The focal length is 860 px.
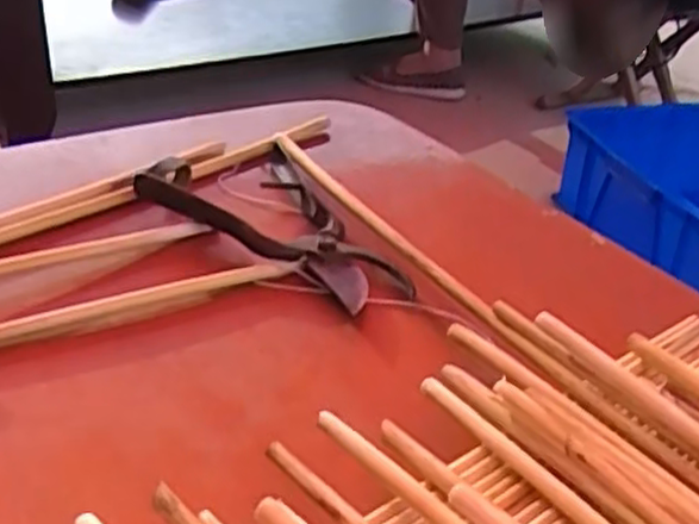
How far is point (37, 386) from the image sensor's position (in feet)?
1.418

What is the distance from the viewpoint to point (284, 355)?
0.473m

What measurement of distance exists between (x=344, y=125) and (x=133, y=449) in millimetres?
384

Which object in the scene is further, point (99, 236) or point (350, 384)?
point (99, 236)

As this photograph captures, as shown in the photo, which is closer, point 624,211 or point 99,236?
point 99,236

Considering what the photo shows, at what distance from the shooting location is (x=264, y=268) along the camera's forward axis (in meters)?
0.528

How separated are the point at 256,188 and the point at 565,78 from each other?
1490 millimetres

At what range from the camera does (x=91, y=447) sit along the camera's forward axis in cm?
40.4

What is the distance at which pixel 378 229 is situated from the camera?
0.552 meters

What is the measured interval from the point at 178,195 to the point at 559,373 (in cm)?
26.7

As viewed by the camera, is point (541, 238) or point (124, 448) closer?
point (124, 448)

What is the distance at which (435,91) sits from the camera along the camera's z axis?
186.5 cm

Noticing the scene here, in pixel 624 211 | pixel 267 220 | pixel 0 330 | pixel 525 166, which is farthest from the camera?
pixel 525 166

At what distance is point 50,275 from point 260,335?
125 millimetres

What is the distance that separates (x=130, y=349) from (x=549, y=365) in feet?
0.725

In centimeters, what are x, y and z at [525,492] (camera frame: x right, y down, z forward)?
(7.9, 10.3, 38.2)

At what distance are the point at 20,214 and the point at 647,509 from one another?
394mm

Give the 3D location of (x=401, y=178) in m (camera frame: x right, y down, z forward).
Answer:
(0.042, -0.067, 0.692)

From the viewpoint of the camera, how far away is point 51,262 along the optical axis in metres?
0.506

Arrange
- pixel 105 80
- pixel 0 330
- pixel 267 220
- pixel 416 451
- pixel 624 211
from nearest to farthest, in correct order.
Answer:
pixel 416 451
pixel 0 330
pixel 267 220
pixel 624 211
pixel 105 80

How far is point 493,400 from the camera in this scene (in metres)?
0.412

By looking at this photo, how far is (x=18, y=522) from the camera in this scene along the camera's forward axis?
0.356m

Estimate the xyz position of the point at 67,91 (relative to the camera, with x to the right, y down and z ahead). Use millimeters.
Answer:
(-466, -283, 1455)
